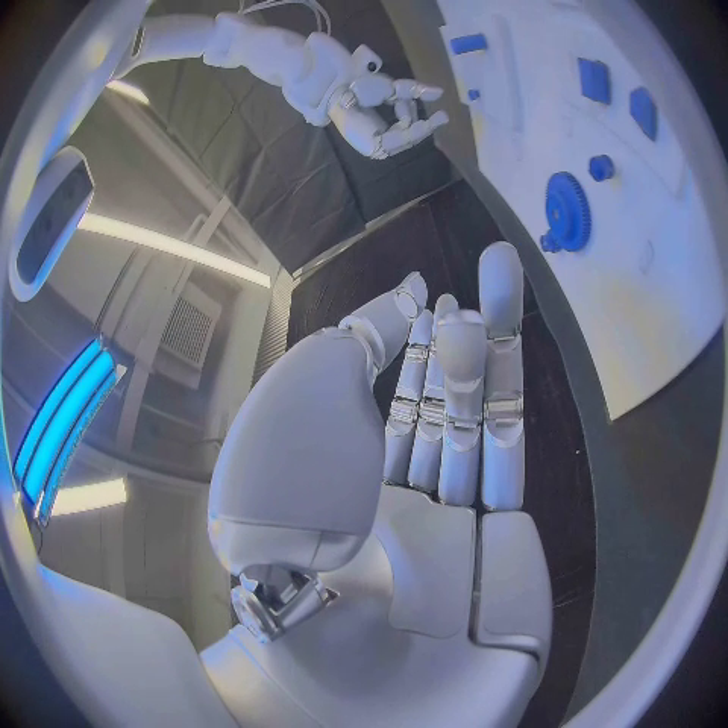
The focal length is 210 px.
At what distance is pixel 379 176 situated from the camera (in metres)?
0.934

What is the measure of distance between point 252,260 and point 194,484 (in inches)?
80.55

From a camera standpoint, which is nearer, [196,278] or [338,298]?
[338,298]

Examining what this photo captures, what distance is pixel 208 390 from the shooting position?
1528 mm

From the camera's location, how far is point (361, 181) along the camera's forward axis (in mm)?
951

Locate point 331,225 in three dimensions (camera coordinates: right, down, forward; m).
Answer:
(-0.219, -0.686, 1.133)

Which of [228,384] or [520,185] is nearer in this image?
[520,185]

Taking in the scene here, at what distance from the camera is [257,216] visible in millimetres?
1023

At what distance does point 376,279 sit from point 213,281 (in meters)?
1.779

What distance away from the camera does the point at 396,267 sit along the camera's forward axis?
0.976 meters

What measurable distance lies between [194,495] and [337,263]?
1.823 m

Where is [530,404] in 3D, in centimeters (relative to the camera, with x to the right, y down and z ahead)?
(53.0, 10.0, 54.4)

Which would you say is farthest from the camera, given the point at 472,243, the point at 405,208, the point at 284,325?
the point at 284,325

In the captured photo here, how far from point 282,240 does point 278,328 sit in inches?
21.44

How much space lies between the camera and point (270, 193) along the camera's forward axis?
94.0 cm

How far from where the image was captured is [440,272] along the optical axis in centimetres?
83.0

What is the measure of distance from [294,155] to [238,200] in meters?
0.415

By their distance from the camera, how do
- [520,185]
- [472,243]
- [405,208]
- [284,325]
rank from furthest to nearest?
[284,325] > [405,208] > [472,243] > [520,185]

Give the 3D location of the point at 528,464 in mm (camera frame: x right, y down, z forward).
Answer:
(498, 245, 495)

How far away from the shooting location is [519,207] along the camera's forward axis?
19.4 cm

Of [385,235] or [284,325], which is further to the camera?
[284,325]

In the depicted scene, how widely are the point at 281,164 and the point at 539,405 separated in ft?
4.666

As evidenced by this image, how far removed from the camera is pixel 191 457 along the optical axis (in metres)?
1.349
